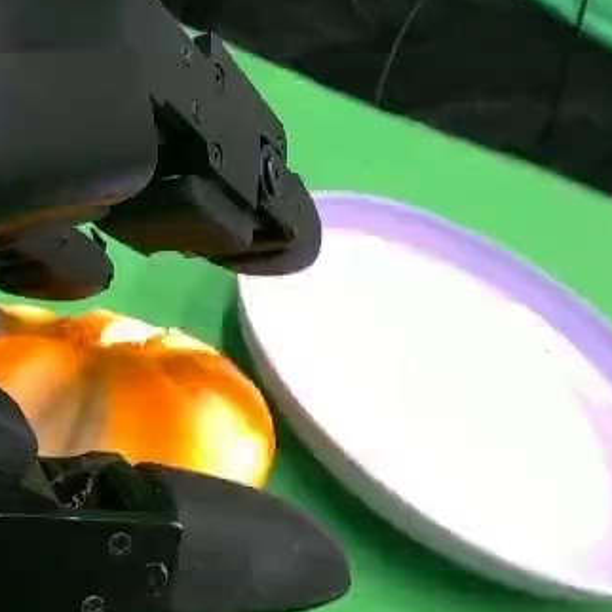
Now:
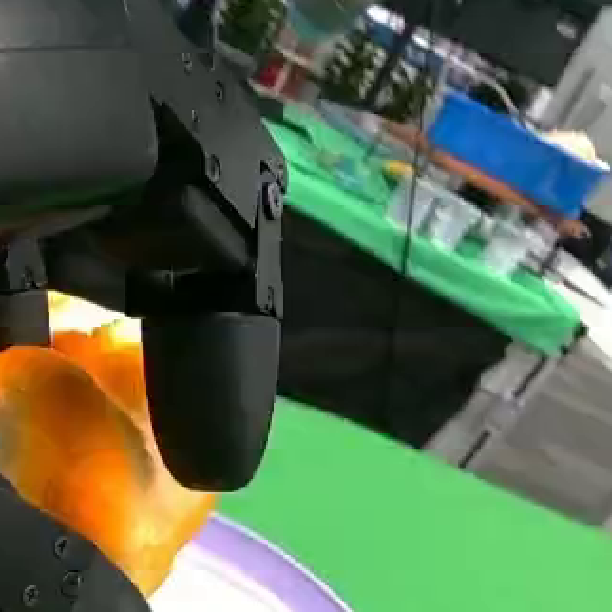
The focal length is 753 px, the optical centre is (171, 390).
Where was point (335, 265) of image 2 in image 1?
[500, 21]
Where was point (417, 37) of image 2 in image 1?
out of view
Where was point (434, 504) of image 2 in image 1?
out of view
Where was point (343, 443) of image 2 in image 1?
[542, 190]
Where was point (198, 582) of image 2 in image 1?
[446, 292]
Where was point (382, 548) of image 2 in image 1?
[600, 283]
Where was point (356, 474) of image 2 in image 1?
[561, 218]
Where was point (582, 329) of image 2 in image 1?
out of view
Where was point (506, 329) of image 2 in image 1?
out of view
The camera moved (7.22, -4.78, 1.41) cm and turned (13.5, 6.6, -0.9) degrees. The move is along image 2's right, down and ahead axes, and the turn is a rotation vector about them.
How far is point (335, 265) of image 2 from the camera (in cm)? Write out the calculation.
Match in image 1: (500, 21)
Lens distortion: too large to triangulate
Estimated depth ≈ 96.6 cm
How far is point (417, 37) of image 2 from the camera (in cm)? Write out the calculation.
Match in image 1: out of view, so can't triangulate
Estimated depth ≈ 238.1 cm
